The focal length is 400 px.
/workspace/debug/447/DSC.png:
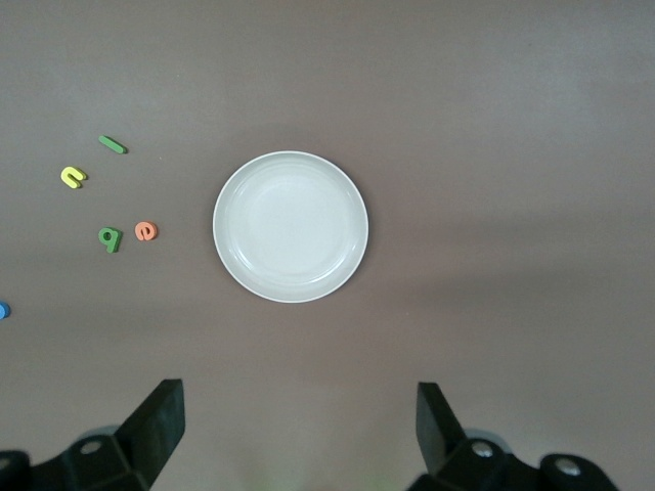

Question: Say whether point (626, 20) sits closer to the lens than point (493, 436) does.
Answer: yes

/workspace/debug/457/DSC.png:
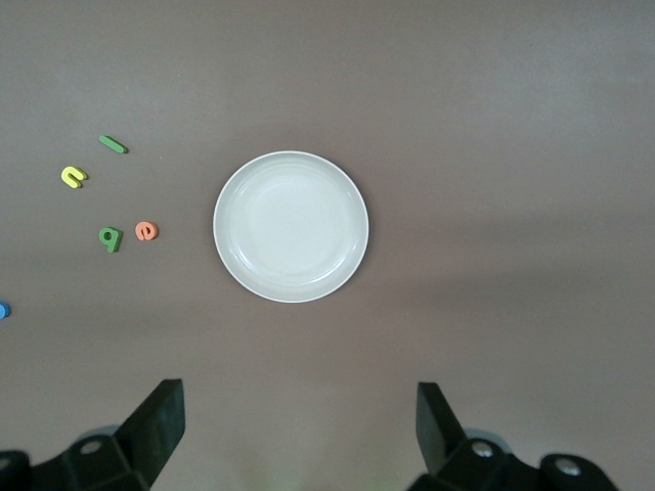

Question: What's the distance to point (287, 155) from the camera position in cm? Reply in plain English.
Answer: From the viewpoint of this photo, point (287, 155) is 48.9 centimeters away.

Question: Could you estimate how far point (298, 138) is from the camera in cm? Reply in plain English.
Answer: The distance from the camera to point (298, 138) is 50.2 centimeters.

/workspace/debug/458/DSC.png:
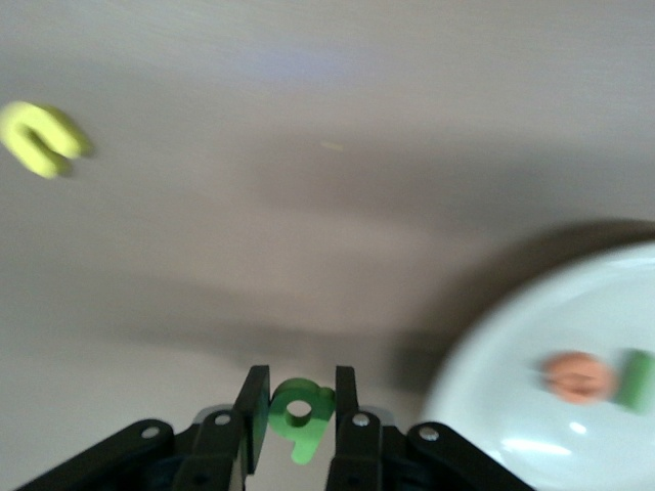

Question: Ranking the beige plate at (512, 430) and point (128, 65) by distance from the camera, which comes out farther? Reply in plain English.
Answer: Of the beige plate at (512, 430) and point (128, 65), the one farther from the camera is the beige plate at (512, 430).

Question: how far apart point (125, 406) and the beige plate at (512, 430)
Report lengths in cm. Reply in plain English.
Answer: distance from point (125, 406) to the beige plate at (512, 430) is roughly 20.7 centimeters

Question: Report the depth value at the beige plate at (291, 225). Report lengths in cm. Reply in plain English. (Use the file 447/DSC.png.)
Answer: The depth of the beige plate at (291, 225) is 52.5 centimeters.

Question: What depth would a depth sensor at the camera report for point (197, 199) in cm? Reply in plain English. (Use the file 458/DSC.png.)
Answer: Relative to the camera, point (197, 199) sits at a depth of 16.9 centimeters.

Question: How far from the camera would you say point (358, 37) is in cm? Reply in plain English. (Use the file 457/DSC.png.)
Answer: The camera's distance to point (358, 37) comes out to 47.4 centimeters.

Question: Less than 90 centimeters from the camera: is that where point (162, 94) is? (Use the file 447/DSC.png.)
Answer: yes

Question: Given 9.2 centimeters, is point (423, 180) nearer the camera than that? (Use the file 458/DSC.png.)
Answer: no

